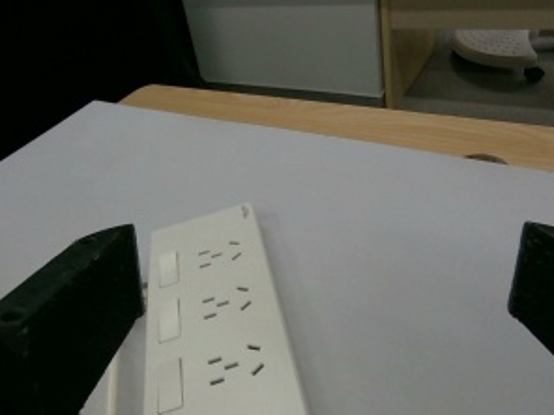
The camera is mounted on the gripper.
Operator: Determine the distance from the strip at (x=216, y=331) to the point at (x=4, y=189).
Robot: Approx. 38.1 centimeters
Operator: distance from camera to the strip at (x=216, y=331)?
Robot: Approx. 24.4 centimeters
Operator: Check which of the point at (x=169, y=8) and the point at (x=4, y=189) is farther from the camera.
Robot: The point at (x=169, y=8)
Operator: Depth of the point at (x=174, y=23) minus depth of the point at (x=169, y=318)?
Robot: Approx. 124.3 centimeters
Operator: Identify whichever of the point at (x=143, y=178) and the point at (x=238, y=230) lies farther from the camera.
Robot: The point at (x=143, y=178)
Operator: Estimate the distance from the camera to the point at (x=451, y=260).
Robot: Approx. 27.4 centimeters
